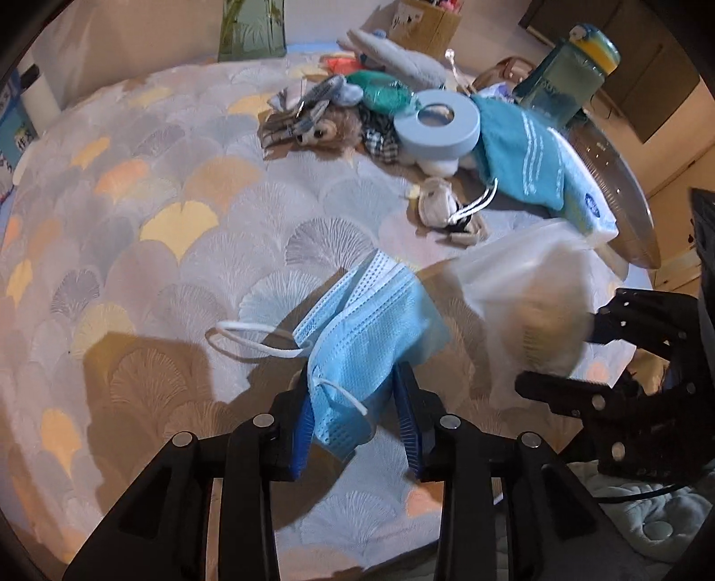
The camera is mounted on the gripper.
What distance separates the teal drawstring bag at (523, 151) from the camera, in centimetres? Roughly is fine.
It's 18 centimetres away.
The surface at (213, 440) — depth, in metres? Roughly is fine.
It's roughly 0.07 metres from the lens.
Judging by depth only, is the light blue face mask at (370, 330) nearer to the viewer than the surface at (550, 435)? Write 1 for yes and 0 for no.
1
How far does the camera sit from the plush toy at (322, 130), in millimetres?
171 millimetres or so.
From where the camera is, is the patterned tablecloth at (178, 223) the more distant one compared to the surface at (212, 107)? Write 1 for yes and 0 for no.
0
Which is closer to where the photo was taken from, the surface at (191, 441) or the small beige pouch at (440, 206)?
The surface at (191, 441) is closest.
